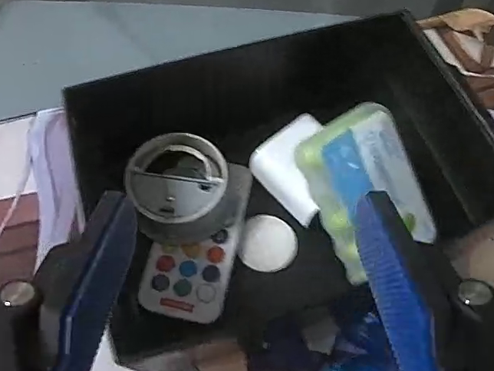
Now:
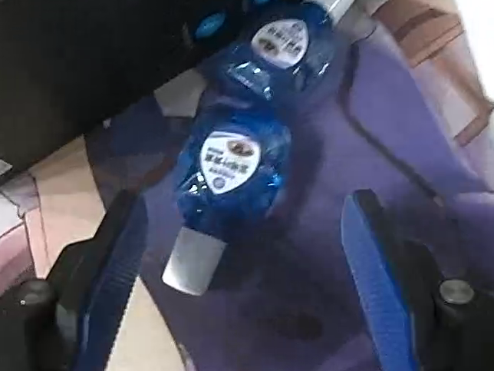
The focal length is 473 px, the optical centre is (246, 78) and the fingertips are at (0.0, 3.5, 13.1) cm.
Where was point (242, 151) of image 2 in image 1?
out of view
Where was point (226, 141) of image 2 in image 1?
out of view
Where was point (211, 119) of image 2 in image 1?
[348, 365]
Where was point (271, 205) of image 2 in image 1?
out of view
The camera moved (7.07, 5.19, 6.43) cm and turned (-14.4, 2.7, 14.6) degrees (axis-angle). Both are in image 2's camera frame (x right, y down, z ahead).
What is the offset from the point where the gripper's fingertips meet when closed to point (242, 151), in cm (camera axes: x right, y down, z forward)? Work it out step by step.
Match in image 1: out of view, so can't triangulate
Estimated depth ≈ 13.0 cm
Right of the camera = (x - centre x) * depth / focal length = (242 - 246) * 13.0 / 473 = -0.1 cm
Down from the camera = (y - centre y) * depth / focal length = (151 - 78) * 13.0 / 473 = 2.0 cm
From the fingertips = (right, down, depth) - fingertips = (-0.1, 2.0, 13.0) - (0.0, 3.5, 13.1) = (-0.1, -1.5, -0.1) cm
Between the fingers? maybe
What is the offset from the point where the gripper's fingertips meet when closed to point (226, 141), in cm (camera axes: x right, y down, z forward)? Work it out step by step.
Match in image 1: out of view, so can't triangulate
Estimated depth ≈ 13.1 cm
Right of the camera = (x - centre x) * depth / focal length = (226 - 246) * 13.1 / 473 = -0.6 cm
Down from the camera = (y - centre y) * depth / focal length = (141 - 78) * 13.1 / 473 = 1.7 cm
From the fingertips = (right, down, depth) - fingertips = (-0.6, 1.7, 13.1) - (0.0, 3.5, 13.1) = (-0.6, -1.8, 0.0) cm
Between the fingers? maybe
